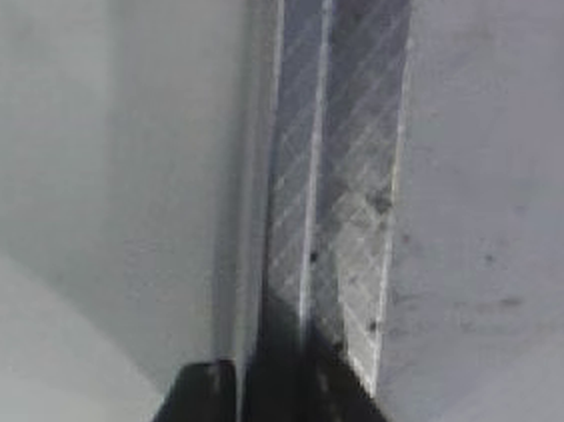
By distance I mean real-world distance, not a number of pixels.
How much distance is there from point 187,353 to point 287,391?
1.3 centimetres

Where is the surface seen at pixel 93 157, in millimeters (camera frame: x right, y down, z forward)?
(-21, -6, 109)

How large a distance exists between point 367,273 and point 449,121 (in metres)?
0.020

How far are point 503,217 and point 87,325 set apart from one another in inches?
2.02

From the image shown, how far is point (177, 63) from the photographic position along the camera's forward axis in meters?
0.108

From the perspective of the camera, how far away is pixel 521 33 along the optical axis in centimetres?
11.2

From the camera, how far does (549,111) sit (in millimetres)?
116

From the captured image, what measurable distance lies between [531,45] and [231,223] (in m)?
0.040

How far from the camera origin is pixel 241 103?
0.363 feet

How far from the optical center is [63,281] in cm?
11.3

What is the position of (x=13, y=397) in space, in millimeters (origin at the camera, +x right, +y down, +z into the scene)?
(-32, 22, 116)

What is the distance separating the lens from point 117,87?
107 millimetres

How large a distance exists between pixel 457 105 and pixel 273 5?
2.5 centimetres

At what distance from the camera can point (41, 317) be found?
114 millimetres

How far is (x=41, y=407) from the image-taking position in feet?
0.386

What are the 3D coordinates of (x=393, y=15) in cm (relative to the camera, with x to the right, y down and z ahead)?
(1.2, -2.2, 10.8)

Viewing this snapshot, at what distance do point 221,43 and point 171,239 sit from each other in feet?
0.077

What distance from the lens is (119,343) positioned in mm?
117
